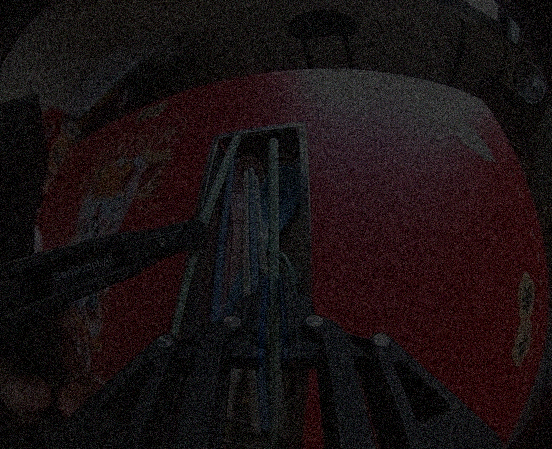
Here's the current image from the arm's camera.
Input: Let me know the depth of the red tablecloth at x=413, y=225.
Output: It's roughly 6.6 inches from the lens.
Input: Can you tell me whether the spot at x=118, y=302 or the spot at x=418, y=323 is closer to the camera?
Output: It's the spot at x=418, y=323.
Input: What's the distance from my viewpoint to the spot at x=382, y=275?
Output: I'd say 6.3 inches.
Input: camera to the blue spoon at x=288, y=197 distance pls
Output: About 7.4 inches from the camera.
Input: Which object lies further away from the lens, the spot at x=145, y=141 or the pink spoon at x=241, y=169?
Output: I think the spot at x=145, y=141.
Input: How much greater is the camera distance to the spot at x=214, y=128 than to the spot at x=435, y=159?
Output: About 3.5 inches.
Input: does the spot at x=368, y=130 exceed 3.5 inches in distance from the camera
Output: Yes.
